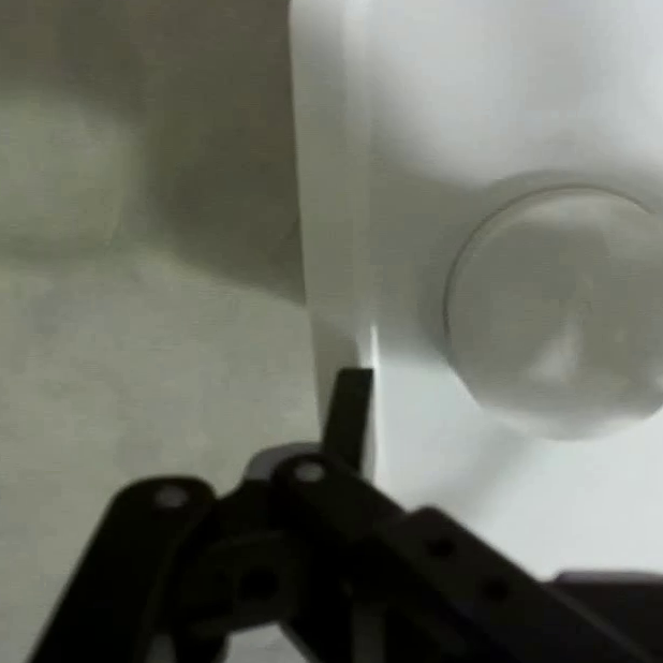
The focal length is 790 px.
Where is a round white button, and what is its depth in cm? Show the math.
Location: (574, 282)
Endpoints: (572, 189), (572, 438)
Size in the image = 438 − 189 = 249 px
True size ≈ 5.3 cm
Depth = focal length × true size / size in the image = 790 × 5.3 / 249 = 16.8 cm
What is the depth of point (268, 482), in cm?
11.6
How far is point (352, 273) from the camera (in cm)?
16.4
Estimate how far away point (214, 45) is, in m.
0.292
